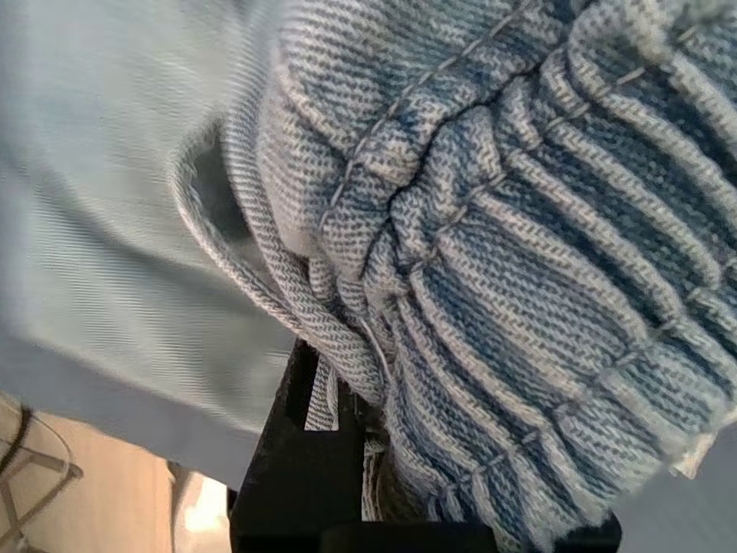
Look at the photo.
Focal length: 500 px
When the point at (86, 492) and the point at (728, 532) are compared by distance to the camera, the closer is the point at (728, 532).
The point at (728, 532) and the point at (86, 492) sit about 5.4 feet from each other.
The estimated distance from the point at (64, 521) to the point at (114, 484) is 1.1 feet.
